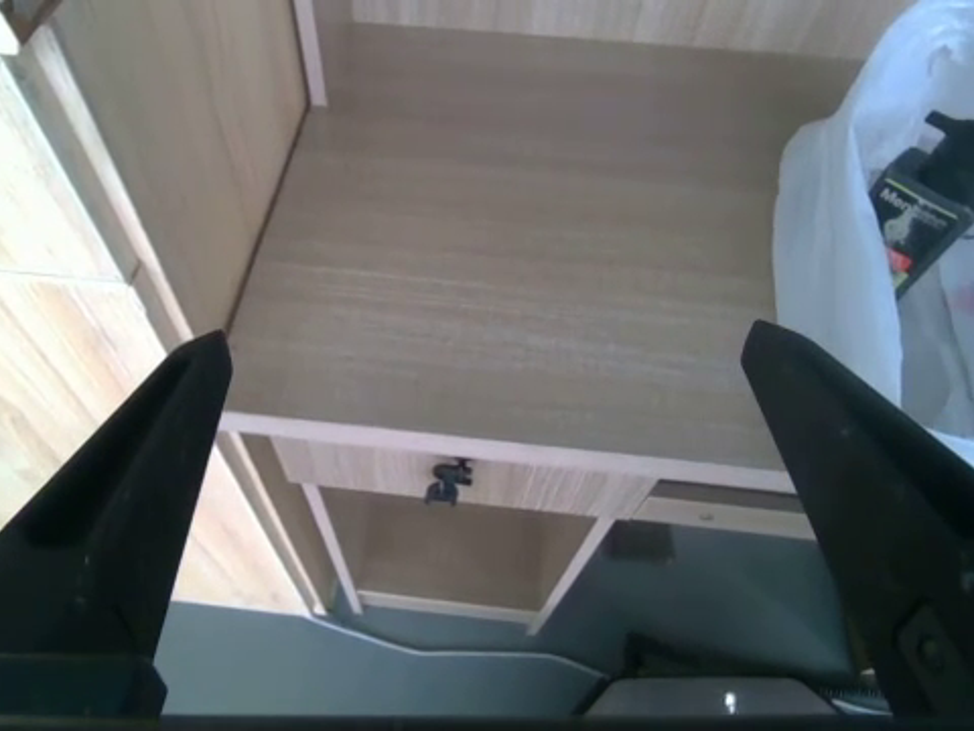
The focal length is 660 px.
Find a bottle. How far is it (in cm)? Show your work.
Location: (930, 191)
Edges: (889, 164), (967, 230)
Apparent size = √((967 - 889)² + (230 - 164)²) = 102 px
Actual size ≈ 6.3 cm
Depth = focal length · actual size / apparent size = 660 · 6.3 / 102 = 40.8 cm
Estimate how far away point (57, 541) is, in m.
0.084
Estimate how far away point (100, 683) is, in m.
0.065
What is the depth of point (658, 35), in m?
0.665
